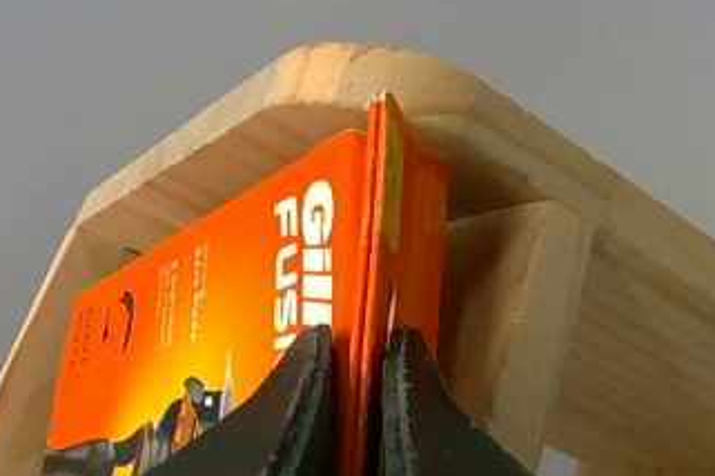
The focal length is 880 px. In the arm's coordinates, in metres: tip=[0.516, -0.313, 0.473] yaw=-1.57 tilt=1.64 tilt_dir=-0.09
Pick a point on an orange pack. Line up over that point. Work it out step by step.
Orange pack: pixel (337, 241)
Where the gripper would land: (504, 413)
Error right in the picture ~ 0.006 m (as if seen from straight overhead; perspective puts the point's pixel left of the landing spot)
Error up in the picture ~ 0.013 m
Picture right, in the arm's axes = (cos(yaw), sin(yaw)) = (cos(-1.57), sin(-1.57)) = (0.001, -1.000)
Picture up, in the arm's axes = (-sin(yaw), cos(yaw)) = (1.000, 0.001)
Move = error right * picture right + error up * picture up = 0.006 * (0.001, -1.000) + 0.013 * (1.000, 0.001) = (0.013, -0.006) m
New position = tip + move = (0.516, -0.313) + (0.013, -0.006) = (0.529, -0.319) m
Distance to move = sqrt(0.013**2 + (-0.006)**2) = 0.014 m
Lined up before moving (within 0.02 m)? 0.014 < 0.02, so yes
